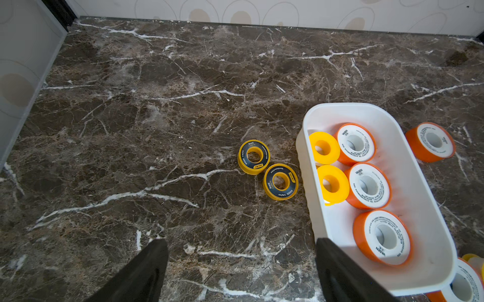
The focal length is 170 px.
So in this shot, is the plain yellow plastic tape spool at pixel 321,140 right or left of the white storage box at pixel 427,273? -> left
Right or left — which way should the gripper go to line up with the orange sealing tape spool at pixel 380,233? -> right
Considering only down and up in the image, which one backs the gripper off from the white storage box at pixel 427,273? -> up
In the picture, does the path from the plain yellow plastic tape spool at pixel 321,140 to the orange sealing tape spool at pixel 380,233 go down or up? -> down
